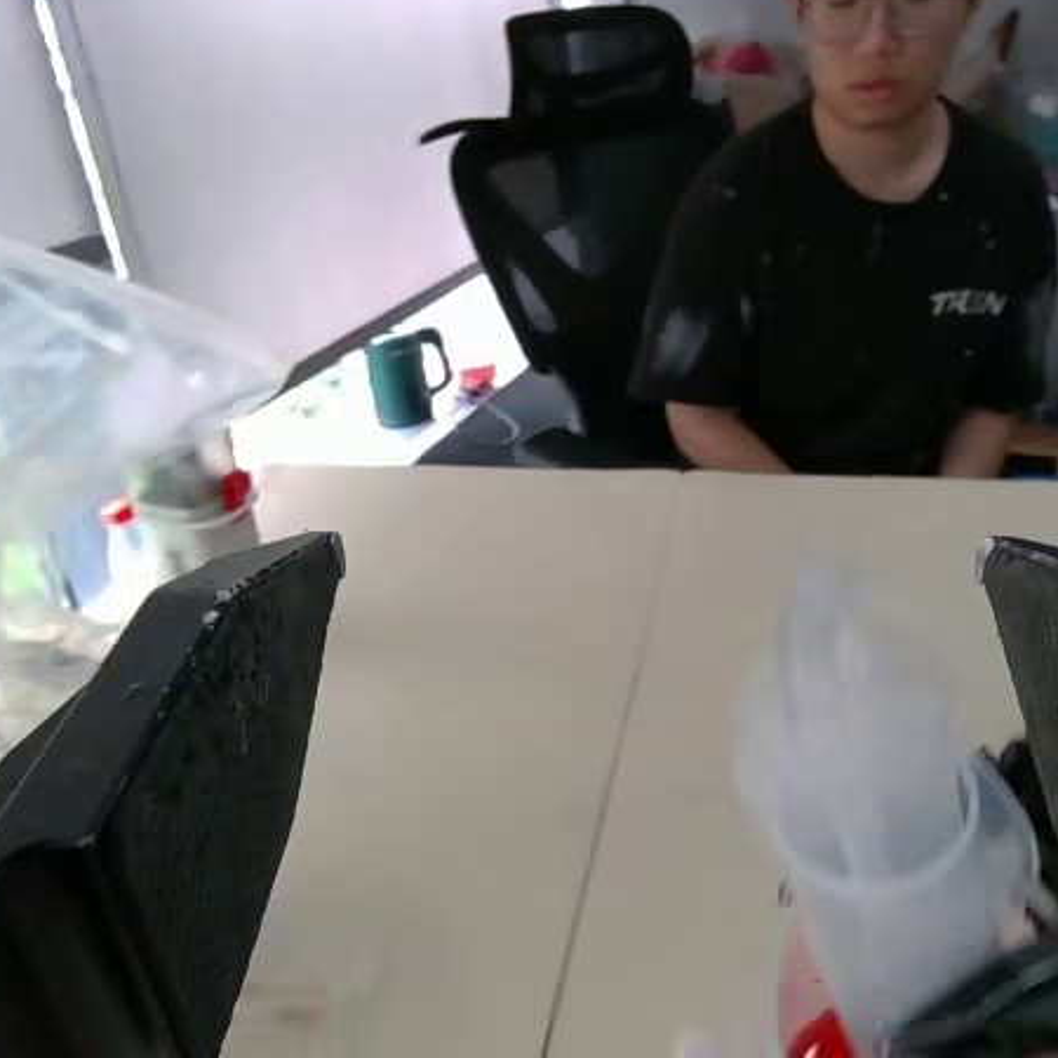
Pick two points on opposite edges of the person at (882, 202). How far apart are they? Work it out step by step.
Real size ≈ 36.6 cm
Edges: (682, 198), (1046, 206)
Size in the image = √((1046 − 682)² + (206 − 198)²) = 364 px
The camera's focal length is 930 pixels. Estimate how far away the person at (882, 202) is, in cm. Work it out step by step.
Distance from the camera = focal length × real size / size in the image = 930 × 36.6 / 364 = 93.5 cm
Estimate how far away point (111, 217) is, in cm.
96.7
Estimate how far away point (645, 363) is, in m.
1.007
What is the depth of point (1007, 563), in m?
0.097
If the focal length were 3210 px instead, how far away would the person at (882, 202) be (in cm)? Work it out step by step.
Distance from the camera = focal length × real size / size in the image = 3210 × 36.6 / 364 = 322.8 cm
